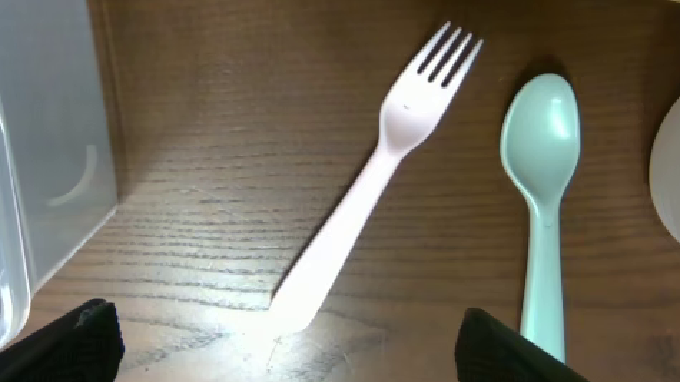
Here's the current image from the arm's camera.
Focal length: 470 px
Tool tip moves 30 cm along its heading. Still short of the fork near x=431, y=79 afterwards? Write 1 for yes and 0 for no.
0
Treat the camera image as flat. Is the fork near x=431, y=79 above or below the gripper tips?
The fork near x=431, y=79 appears above the gripper tips in the camera image.
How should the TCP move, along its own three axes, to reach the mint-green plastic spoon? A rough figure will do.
Estimate: 11 cm right, 0 cm up and 11 cm forward.
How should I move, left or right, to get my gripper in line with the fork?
right
